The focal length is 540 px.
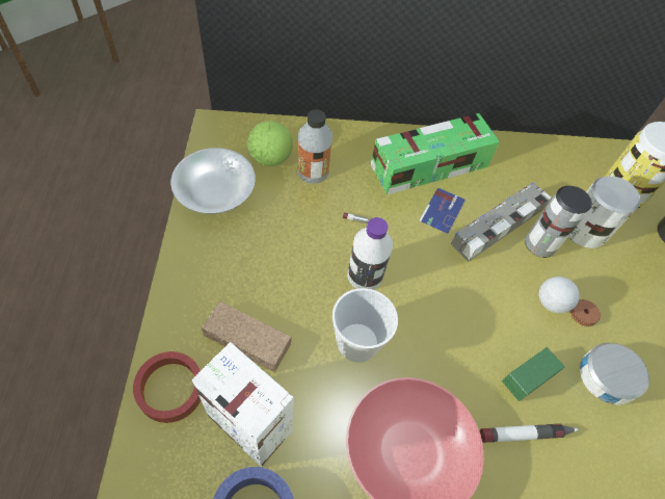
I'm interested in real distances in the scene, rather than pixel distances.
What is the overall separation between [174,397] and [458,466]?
40.3 cm

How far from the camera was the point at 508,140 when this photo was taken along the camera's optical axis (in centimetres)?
108.1

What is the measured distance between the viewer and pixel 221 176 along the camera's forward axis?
980 millimetres

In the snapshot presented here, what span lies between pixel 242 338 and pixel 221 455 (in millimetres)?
163

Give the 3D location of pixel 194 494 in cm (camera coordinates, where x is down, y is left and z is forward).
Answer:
(32.1, 18.1, 70.0)

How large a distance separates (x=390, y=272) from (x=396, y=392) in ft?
0.69

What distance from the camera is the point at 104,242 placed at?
1928 mm

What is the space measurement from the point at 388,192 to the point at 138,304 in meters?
1.16

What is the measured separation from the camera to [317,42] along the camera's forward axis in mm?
1108

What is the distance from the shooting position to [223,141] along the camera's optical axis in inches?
40.53

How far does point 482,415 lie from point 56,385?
138.7 cm

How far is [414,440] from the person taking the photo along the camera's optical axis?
0.76 meters

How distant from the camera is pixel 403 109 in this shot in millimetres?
1254

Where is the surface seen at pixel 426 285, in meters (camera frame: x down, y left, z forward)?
(0.058, -0.152, 0.894)

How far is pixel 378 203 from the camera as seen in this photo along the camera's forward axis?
3.205 ft

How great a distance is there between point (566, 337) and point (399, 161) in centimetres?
38.6

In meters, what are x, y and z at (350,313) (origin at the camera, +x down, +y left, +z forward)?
(0.096, -0.027, 0.816)

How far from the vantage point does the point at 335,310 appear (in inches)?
29.84
